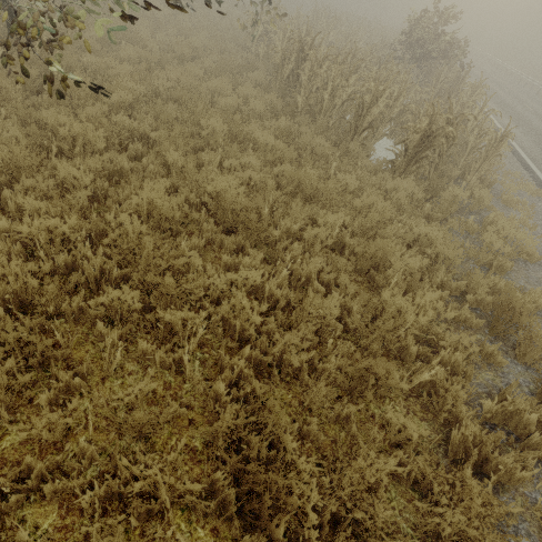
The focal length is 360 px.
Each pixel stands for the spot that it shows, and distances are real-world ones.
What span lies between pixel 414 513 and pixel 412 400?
1276mm

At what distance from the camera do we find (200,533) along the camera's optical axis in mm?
2583

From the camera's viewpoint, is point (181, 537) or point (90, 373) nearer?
point (181, 537)

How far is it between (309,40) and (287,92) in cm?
241

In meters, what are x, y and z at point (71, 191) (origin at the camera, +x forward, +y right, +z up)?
(4.91, -2.87, 1.13)

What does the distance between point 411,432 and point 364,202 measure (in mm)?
4060

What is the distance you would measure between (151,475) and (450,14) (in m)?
20.4

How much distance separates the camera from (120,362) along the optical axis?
3.42m

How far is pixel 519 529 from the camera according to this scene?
324 cm

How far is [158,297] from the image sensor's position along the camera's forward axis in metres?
3.62

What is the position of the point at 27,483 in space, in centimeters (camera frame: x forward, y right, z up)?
(246, -183, -160)

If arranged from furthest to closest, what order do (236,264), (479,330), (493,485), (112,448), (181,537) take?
(479,330)
(236,264)
(493,485)
(112,448)
(181,537)

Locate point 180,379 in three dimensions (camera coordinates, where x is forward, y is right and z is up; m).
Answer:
(3.48, -0.92, -1.10)

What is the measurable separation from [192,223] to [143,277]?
73.5 inches

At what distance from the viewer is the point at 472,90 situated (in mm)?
13662

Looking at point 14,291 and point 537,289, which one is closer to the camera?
point 14,291

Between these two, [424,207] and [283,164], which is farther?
[424,207]

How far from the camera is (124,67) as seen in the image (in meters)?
8.76

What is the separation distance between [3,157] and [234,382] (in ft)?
14.2

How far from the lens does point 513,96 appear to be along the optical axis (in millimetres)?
26091

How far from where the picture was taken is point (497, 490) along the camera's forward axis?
3479mm

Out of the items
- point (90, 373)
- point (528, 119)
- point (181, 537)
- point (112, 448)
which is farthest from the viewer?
point (528, 119)
